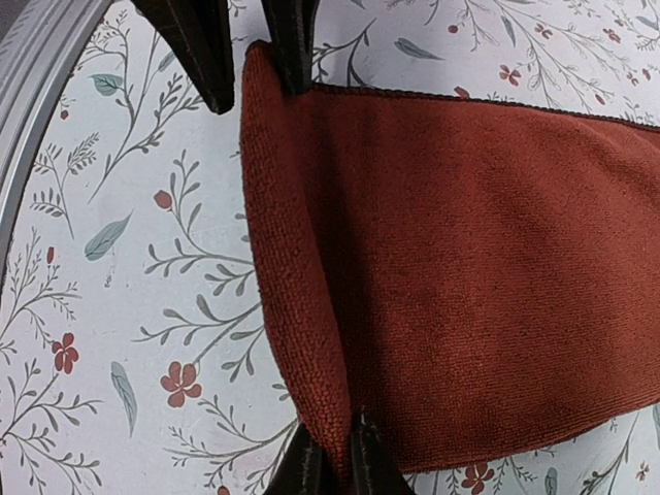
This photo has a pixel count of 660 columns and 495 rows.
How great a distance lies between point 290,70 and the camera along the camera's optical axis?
0.113 metres

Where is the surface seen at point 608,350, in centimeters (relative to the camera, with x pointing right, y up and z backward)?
(11.5, -4.3, -11.0)

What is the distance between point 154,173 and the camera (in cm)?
14.5

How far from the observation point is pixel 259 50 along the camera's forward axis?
11.5cm

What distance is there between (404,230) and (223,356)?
0.082 meters

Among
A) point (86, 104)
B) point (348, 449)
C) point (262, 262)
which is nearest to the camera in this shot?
point (348, 449)

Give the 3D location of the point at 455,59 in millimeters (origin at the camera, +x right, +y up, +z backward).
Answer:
(65, 98, -159)

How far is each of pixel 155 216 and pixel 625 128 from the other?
24.8 cm

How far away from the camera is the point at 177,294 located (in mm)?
130

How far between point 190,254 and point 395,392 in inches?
3.71

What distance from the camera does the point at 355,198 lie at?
12.9 cm

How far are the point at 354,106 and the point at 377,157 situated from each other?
0.090 ft

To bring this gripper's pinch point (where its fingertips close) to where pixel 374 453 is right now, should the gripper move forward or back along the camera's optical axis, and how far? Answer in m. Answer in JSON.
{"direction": "back", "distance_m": 0.025}

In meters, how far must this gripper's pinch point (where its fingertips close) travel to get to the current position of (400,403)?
0.027

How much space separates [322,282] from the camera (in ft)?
0.333

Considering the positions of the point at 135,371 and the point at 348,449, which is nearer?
the point at 348,449

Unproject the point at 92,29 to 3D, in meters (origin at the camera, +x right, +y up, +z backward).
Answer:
(-0.171, 0.154, -0.177)

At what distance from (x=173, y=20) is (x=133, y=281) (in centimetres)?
10.3

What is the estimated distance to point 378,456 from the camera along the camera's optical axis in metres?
0.068

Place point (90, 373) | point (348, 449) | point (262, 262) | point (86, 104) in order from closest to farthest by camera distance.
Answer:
point (348, 449), point (262, 262), point (90, 373), point (86, 104)

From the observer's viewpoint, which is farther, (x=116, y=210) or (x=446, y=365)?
(x=116, y=210)

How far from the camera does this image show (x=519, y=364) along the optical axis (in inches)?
4.39

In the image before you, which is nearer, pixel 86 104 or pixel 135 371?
pixel 135 371

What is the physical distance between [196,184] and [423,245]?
0.097 m

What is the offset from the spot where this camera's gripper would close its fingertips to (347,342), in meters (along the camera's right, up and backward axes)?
(0.004, 0.020, -0.021)

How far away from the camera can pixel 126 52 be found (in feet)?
0.550

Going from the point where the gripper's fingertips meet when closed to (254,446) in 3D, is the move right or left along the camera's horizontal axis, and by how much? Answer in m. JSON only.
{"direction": "left", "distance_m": 0.030}
